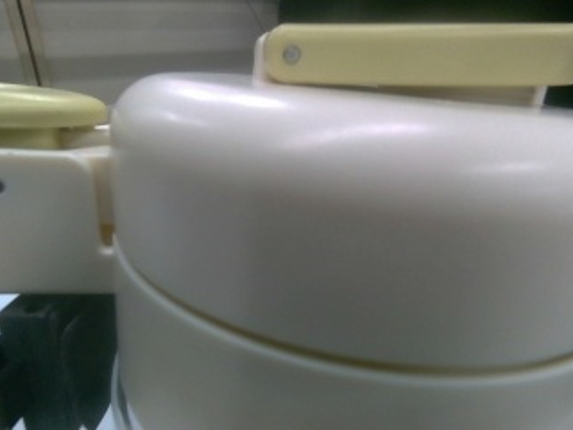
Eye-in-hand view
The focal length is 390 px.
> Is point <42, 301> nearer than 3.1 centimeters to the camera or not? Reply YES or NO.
NO.
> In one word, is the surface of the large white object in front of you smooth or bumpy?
Smooth
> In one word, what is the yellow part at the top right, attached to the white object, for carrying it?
Handle
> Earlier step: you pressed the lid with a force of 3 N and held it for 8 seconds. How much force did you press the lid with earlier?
You pressed the lid with a force of 3 N.
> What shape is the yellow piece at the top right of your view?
A long, straight bar
